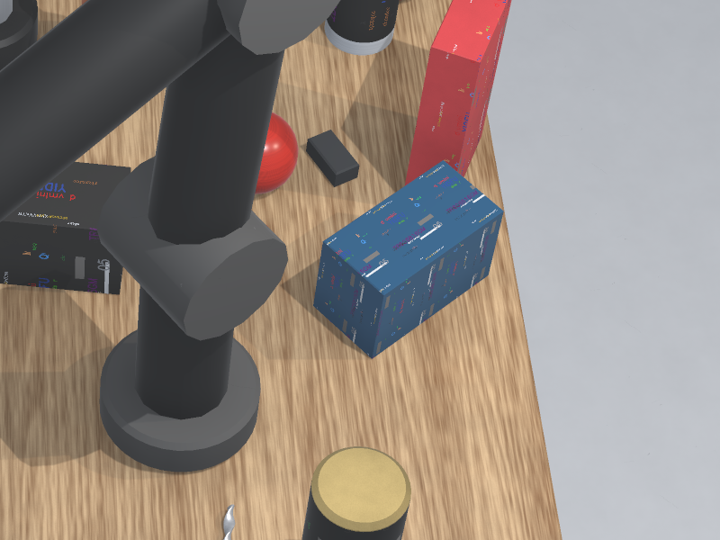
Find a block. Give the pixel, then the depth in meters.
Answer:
(332, 157), 1.878 meters

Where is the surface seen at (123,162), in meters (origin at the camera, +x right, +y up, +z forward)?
(-0.185, 0.084, 1.875)

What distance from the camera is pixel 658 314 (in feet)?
9.90

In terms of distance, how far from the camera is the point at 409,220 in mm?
1766

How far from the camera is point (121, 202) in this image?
5.136ft

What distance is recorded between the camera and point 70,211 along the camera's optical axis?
5.715 ft

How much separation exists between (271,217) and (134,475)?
26.2 cm

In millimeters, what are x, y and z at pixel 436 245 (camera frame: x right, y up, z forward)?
(56, 18, 1754)

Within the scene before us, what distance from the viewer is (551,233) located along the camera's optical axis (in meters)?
3.08

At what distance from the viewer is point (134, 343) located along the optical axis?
1725mm

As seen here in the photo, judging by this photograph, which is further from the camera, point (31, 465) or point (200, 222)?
point (31, 465)

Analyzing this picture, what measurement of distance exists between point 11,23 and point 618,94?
148.1 centimetres

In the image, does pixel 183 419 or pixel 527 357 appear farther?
pixel 527 357

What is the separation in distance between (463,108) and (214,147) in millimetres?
354

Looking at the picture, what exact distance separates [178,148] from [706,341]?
161.9 centimetres

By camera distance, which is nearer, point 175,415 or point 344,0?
point 175,415

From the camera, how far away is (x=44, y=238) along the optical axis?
1.75 m

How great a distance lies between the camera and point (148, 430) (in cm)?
168.0
